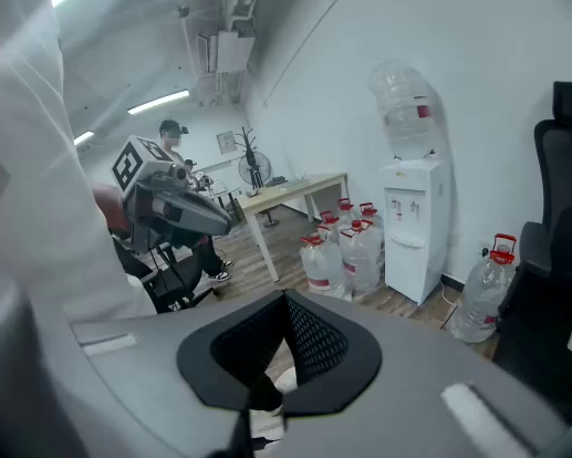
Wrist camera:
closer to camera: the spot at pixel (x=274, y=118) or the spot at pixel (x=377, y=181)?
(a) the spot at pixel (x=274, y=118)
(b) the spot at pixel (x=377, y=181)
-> (b) the spot at pixel (x=377, y=181)
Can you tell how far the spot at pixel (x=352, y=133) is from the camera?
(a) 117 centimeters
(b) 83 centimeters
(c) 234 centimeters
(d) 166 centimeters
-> (a) 117 centimeters
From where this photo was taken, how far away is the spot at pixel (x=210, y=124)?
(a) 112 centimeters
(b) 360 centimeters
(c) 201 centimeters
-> (b) 360 centimeters
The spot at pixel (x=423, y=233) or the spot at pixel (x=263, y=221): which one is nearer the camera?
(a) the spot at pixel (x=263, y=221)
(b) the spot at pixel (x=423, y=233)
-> (b) the spot at pixel (x=423, y=233)
